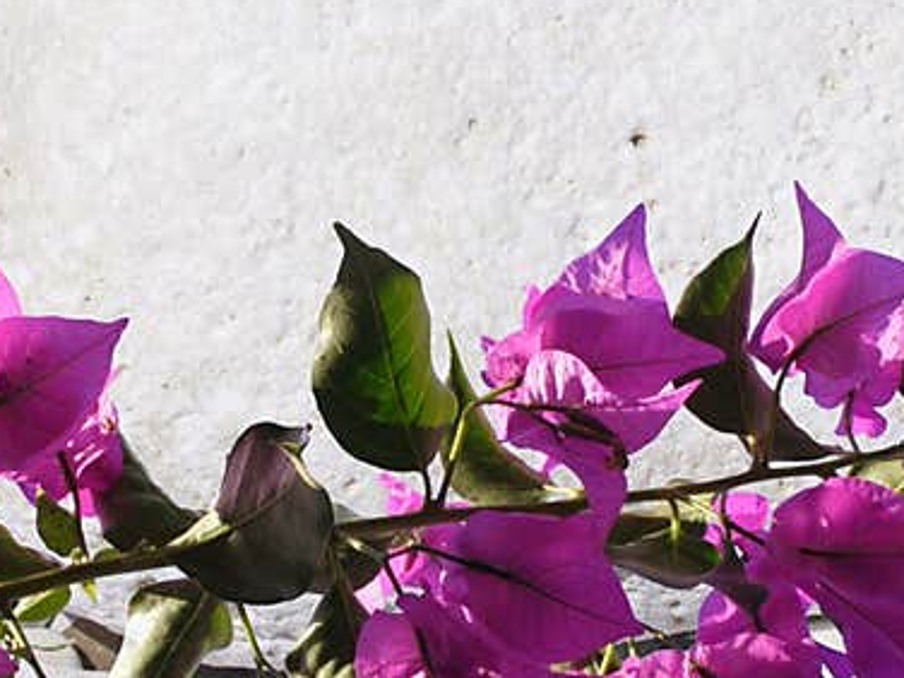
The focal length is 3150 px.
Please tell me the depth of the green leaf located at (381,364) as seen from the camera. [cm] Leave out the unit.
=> 49.2
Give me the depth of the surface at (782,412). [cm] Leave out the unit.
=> 50.7
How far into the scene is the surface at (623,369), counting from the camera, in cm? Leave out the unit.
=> 48.7
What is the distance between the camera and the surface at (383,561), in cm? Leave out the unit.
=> 49.7
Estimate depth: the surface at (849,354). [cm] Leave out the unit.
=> 52.1
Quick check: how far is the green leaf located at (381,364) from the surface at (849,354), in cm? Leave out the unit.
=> 8.2
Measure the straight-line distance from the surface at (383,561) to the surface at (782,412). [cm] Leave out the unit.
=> 6.8
